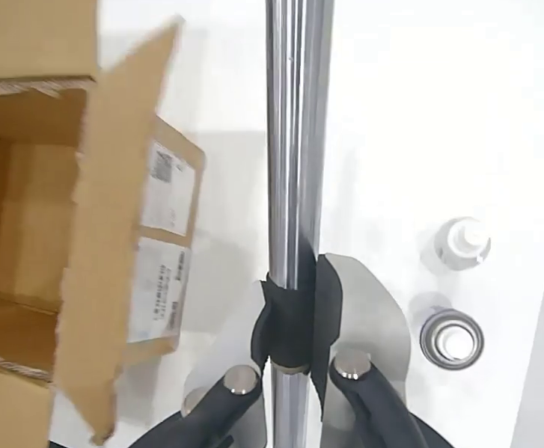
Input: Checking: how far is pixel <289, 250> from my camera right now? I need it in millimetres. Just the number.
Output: 109
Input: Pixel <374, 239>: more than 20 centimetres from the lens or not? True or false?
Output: true
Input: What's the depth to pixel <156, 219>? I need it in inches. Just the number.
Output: 14.0
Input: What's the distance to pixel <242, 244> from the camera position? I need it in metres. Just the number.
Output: 0.404
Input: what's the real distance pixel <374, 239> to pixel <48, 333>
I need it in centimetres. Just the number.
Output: 34.9
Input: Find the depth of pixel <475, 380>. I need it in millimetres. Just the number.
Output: 307
